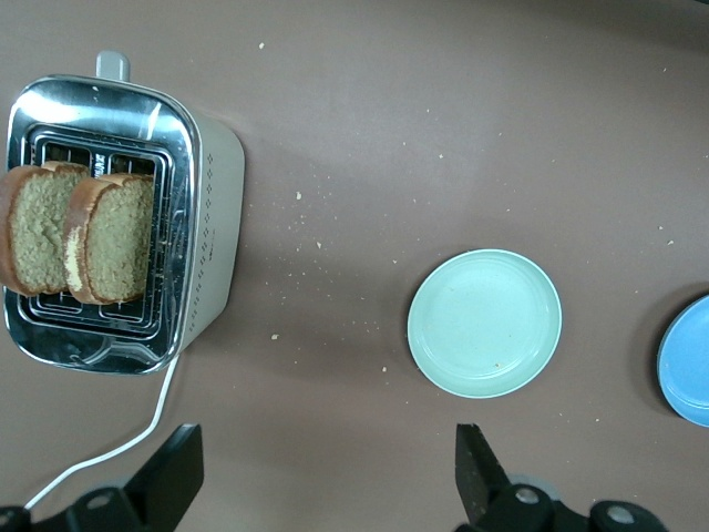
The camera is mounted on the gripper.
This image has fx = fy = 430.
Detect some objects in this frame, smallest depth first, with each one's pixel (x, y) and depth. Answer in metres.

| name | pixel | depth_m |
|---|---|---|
| bread slice | [33, 200] | 0.319 |
| bread slice | [108, 225] | 0.327 |
| silver toaster | [105, 122] | 0.337 |
| mint green plate | [485, 323] | 0.565 |
| blue plate | [684, 353] | 0.578 |

